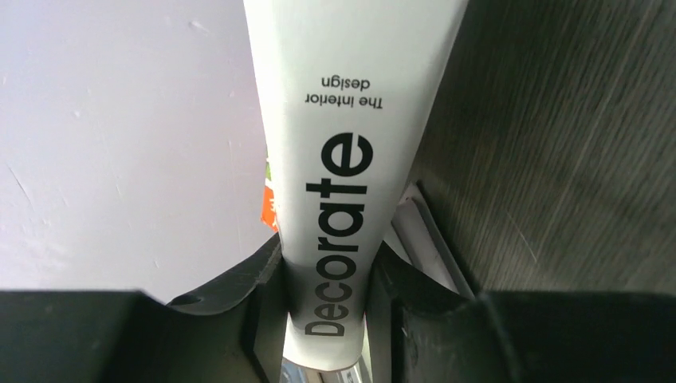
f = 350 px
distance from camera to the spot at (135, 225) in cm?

44.9 centimetres

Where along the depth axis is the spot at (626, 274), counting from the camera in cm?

12.6 centimetres

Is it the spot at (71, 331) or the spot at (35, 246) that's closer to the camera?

the spot at (71, 331)

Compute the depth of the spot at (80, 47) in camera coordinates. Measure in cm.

33.8 centimetres

